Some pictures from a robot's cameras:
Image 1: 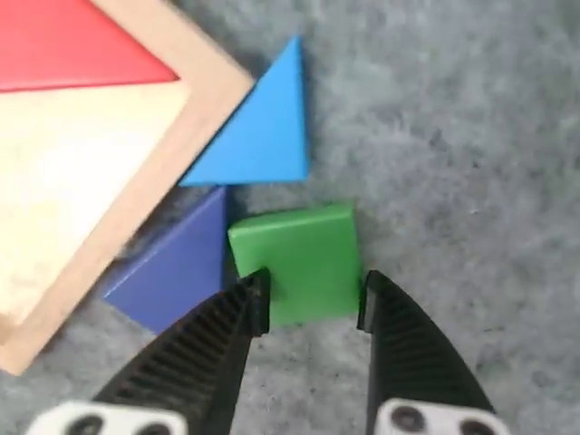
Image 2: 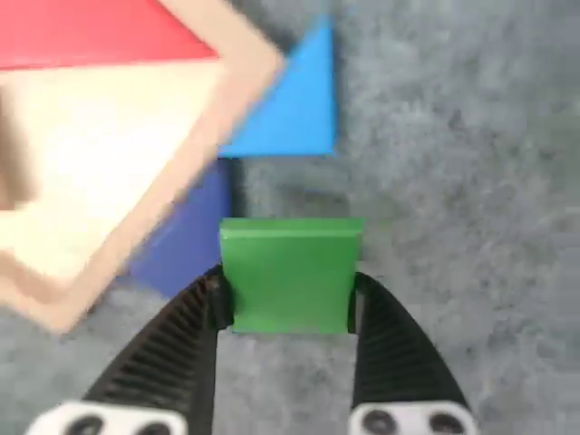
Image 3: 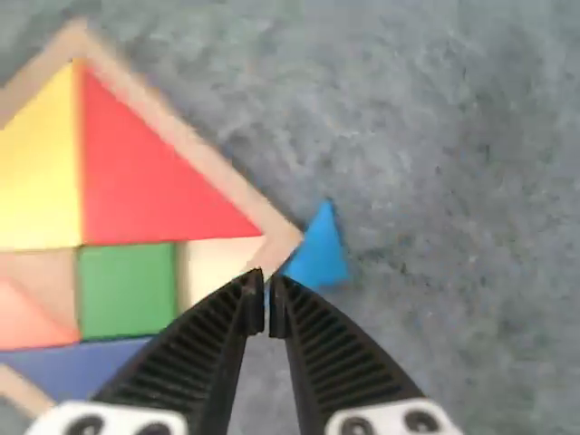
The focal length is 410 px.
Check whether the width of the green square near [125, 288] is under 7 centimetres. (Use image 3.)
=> yep
